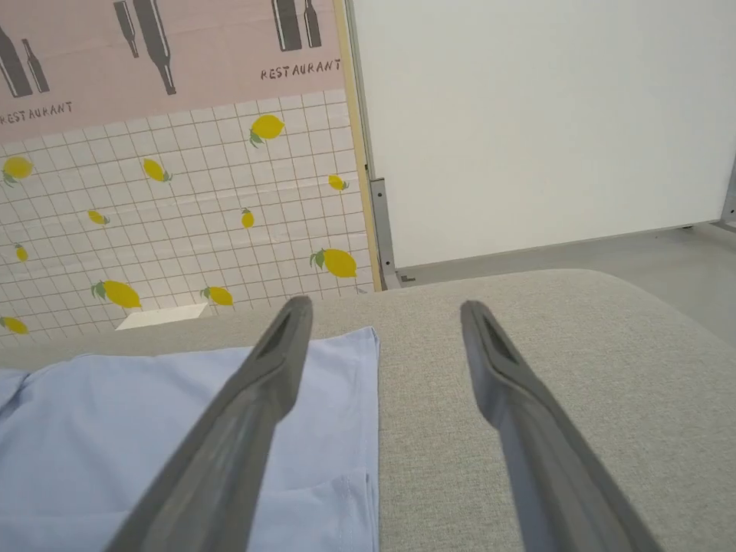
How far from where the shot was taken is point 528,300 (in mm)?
433

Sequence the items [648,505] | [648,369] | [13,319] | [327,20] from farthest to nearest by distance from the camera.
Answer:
[13,319], [327,20], [648,369], [648,505]

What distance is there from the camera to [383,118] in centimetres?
102.8

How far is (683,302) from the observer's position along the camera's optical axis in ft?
3.100

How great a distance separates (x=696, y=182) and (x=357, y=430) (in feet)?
4.707

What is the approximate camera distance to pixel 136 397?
347 millimetres

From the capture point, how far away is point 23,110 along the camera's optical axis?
0.805 meters

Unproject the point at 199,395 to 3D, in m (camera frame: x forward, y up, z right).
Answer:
(0.339, -0.108, -0.150)

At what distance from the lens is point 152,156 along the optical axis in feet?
2.849

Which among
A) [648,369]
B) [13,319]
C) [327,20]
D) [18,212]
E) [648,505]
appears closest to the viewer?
[648,505]

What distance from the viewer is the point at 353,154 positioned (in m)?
0.897

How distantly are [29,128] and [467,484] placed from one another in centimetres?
111.1

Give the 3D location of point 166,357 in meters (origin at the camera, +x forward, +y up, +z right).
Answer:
(0.407, -0.088, -0.216)

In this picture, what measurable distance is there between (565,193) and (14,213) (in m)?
1.503

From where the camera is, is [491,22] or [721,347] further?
[491,22]

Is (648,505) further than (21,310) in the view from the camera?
No

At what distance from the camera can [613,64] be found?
1002 mm

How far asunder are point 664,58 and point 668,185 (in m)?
0.378

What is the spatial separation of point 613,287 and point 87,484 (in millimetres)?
554

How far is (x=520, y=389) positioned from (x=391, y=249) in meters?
1.083

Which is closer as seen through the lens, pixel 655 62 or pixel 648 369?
pixel 648 369

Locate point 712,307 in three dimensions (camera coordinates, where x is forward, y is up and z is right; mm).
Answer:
(906, -80, 860)

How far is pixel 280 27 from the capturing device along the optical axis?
0.778 meters
